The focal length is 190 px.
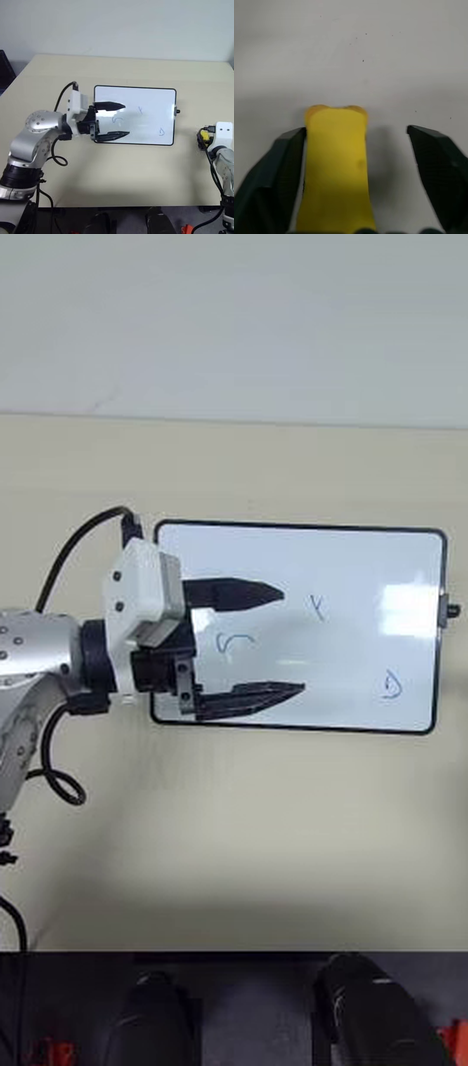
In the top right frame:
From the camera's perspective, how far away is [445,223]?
75mm

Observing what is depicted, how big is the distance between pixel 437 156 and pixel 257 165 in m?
0.07

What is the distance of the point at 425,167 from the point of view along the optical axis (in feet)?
0.29

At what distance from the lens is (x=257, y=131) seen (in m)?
0.11

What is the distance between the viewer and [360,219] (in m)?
0.08

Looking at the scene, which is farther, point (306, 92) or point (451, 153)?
point (306, 92)

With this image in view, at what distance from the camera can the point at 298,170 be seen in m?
0.09

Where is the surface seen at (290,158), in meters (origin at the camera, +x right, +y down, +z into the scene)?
(-0.024, 0.017, 0.075)

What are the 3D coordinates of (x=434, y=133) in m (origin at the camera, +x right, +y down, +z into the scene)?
(0.036, 0.007, 0.087)

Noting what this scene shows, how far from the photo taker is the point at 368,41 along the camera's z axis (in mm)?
153

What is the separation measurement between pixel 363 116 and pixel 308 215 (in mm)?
57

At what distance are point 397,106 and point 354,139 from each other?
0.147ft

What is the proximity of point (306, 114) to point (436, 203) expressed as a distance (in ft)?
0.25

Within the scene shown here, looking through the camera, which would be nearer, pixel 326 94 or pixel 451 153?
pixel 451 153

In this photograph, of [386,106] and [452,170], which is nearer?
[452,170]

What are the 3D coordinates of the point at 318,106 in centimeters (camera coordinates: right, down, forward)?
(-1.9, -0.6, 11.1)

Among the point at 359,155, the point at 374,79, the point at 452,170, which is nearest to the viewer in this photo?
the point at 452,170

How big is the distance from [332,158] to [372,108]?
0.159 ft

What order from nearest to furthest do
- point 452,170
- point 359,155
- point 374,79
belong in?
point 452,170, point 359,155, point 374,79

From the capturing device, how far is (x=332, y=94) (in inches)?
5.14

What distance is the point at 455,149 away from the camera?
0.245 ft

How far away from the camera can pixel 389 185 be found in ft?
0.35

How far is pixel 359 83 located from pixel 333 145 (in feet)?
0.19
